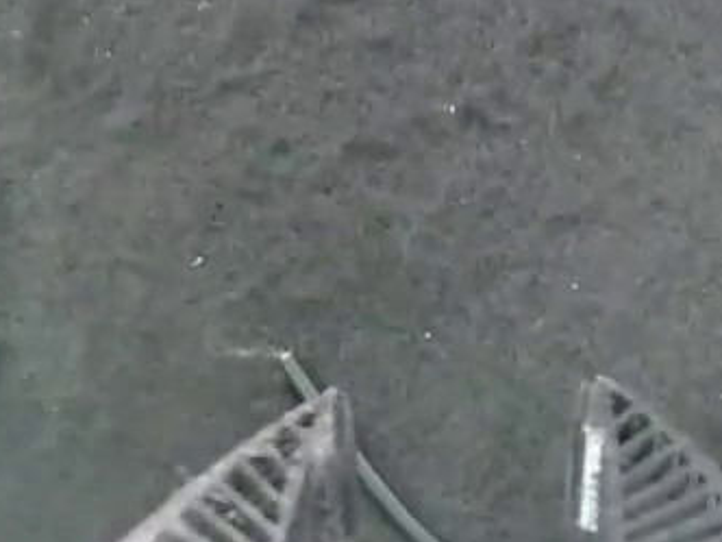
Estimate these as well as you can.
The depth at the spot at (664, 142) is 7 in.
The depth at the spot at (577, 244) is 7 in.
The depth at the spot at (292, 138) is 7 in.
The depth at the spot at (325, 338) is 7 in.
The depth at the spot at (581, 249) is 7 in.
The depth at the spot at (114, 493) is 6 in.
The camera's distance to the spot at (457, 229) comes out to 7 in.
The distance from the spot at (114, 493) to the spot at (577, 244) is 3 in.
